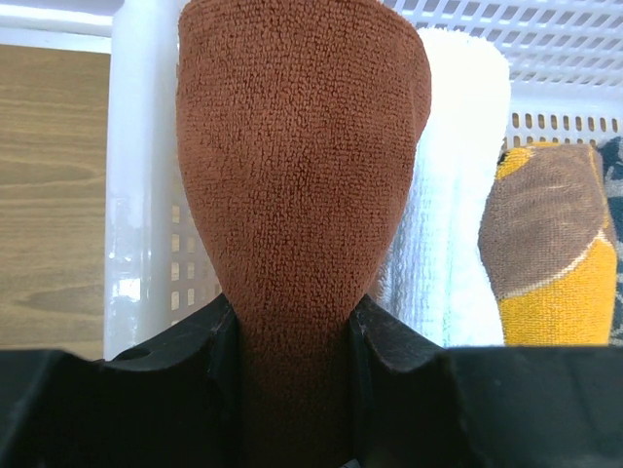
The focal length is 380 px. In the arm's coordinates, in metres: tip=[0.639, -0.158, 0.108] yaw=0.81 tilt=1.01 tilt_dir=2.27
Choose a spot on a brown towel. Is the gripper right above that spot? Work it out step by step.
Brown towel: pixel (304, 95)
Where the gripper would land: (299, 281)
Error right in the picture: about -0.006 m
Error up in the picture: about 0.041 m
Picture right, in the arm's axes = (cos(yaw), sin(yaw)) = (cos(0.81), sin(0.81)) = (0.689, 0.724)
Picture up, in the arm's axes = (-sin(yaw), cos(yaw)) = (-0.724, 0.689)
Move = error right * picture right + error up * picture up = -0.006 * (0.689, 0.724) + 0.041 * (-0.724, 0.689) = (-0.034, 0.024) m
New position = tip + move = (0.639, -0.158) + (-0.034, 0.024) = (0.605, -0.134) m
Length of the move = sqrt((-0.034)^2 + 0.024^2) = 0.042 m
Lined up (within 0.02 m)? 0.042 >= 0.02, so no
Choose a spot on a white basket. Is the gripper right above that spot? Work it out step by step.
White basket: pixel (561, 44)
Where the gripper would land: (299, 281)
Error right in the picture: about 0.147 m
Error up in the picture: about 0.127 m
Picture right, in the arm's axes = (cos(yaw), sin(yaw)) = (cos(0.81), sin(0.81)) = (0.689, 0.724)
Picture up, in the arm's axes = (-sin(yaw), cos(yaw)) = (-0.724, 0.689)
Move = error right * picture right + error up * picture up = 0.147 * (0.689, 0.724) + 0.127 * (-0.724, 0.689) = (0.009, 0.194) m
New position = tip + move = (0.639, -0.158) + (0.009, 0.194) = (0.648, 0.036) m
Length of the move = sqrt(0.009^2 + 0.194^2) = 0.194 m
Lined up (within 0.02 m)? 0.194 >= 0.02, so no
